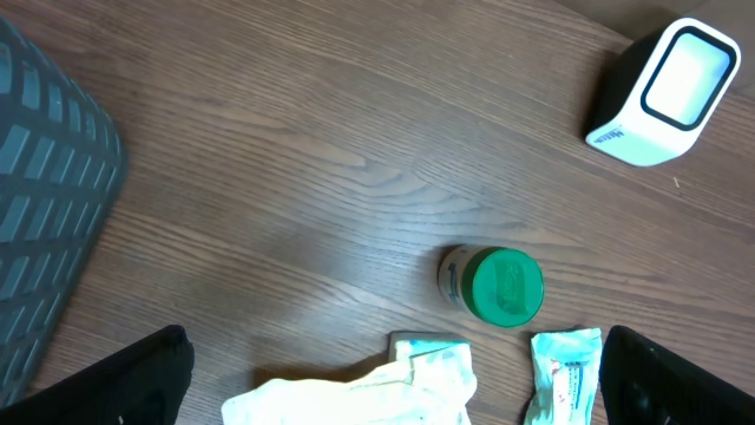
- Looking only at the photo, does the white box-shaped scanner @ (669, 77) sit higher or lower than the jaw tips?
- In the photo, the white box-shaped scanner @ (669, 77) appears higher than the jaw tips.
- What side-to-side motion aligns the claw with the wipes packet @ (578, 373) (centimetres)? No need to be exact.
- I'd say 5 cm right.
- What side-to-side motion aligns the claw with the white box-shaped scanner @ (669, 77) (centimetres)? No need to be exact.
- I'd say 28 cm right.
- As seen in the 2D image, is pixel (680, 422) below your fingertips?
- Yes.
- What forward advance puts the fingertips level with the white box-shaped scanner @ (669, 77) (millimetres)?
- Around 316 mm forward.
